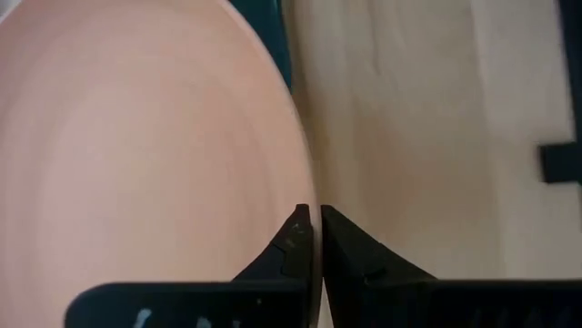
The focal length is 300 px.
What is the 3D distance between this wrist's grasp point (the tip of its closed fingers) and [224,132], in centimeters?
5.7

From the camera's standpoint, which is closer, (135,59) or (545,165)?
(135,59)

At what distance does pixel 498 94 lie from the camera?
0.202 m

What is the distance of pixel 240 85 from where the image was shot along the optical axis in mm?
123

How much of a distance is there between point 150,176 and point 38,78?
88mm

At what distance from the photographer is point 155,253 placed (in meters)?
0.143

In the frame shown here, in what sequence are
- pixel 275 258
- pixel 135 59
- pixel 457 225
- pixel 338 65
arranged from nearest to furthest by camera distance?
pixel 275 258
pixel 135 59
pixel 457 225
pixel 338 65

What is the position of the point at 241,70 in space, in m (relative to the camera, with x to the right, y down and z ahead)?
(-0.021, -0.039, 0.121)

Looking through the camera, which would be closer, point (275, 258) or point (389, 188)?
point (275, 258)

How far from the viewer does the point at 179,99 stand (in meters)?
0.139

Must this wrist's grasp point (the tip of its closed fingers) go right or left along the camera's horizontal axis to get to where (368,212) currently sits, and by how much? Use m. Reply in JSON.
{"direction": "right", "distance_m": 0.053}

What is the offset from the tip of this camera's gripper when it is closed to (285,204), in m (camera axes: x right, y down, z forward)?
(-0.013, -0.004, 0.007)

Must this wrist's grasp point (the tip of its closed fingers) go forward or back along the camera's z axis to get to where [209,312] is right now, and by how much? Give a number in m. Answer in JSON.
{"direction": "back", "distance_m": 0.074}

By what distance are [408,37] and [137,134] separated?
20.4 cm

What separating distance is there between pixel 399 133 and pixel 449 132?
0.117 ft

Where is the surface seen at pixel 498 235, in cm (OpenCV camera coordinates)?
(14.5, 4.9, 20.7)

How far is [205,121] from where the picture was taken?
134 millimetres

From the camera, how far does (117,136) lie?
0.153m

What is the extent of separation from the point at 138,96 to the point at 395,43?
0.622 feet

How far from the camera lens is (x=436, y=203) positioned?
0.734ft

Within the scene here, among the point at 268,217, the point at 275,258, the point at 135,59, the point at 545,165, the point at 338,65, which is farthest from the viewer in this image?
the point at 338,65

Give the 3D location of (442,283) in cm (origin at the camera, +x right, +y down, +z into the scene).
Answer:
(1.8, 1.4, 3.5)

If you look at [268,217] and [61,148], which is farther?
[61,148]

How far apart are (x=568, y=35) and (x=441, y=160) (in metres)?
0.107

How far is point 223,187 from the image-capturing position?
0.133m

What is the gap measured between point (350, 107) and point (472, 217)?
0.411 ft

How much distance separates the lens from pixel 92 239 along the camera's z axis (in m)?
0.155
